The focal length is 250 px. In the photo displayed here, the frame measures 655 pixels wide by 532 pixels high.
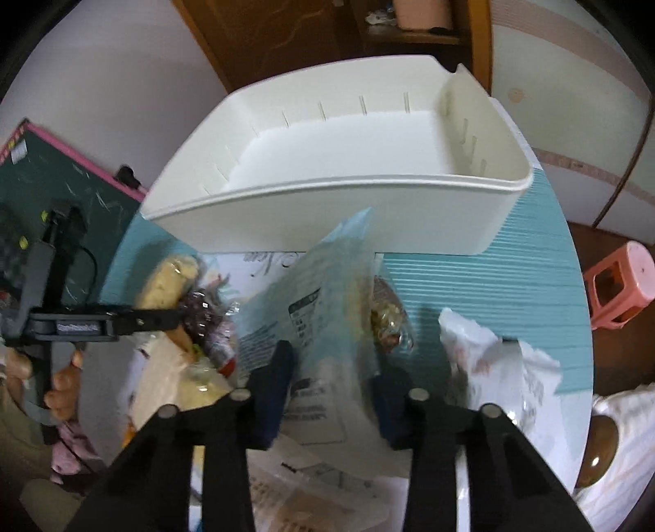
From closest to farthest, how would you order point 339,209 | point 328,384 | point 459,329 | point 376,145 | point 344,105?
point 328,384 < point 459,329 < point 339,209 < point 376,145 < point 344,105

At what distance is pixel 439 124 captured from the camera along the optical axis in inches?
9.69

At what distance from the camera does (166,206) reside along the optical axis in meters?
0.211

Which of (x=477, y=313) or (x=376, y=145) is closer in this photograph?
(x=477, y=313)

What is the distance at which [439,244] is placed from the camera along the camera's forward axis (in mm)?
163

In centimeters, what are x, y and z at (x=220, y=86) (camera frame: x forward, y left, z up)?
(104.7, 64.1, 115.8)

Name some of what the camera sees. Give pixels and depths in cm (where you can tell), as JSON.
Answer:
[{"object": "empty white plastic bin", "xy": [340, 176]}, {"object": "nut packet", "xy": [387, 319], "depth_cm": 14.3}, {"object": "green board", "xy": [53, 180]}, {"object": "white bag", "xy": [500, 360]}, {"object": "pale blue snack bag", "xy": [324, 295]}, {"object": "pink stool", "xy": [622, 287]}]

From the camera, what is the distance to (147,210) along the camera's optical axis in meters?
0.191

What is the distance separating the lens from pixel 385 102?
0.263m

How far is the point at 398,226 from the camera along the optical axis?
154 millimetres

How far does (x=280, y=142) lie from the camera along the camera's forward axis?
1.017 feet

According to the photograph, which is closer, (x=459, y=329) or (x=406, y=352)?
(x=459, y=329)

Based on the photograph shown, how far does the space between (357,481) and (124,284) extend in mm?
399

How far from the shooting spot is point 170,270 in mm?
216

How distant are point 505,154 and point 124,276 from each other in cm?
48.5

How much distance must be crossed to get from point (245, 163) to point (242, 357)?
0.274m

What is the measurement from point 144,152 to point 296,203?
3.664 feet

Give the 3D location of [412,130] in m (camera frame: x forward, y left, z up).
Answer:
(0.251, -0.102, 0.184)
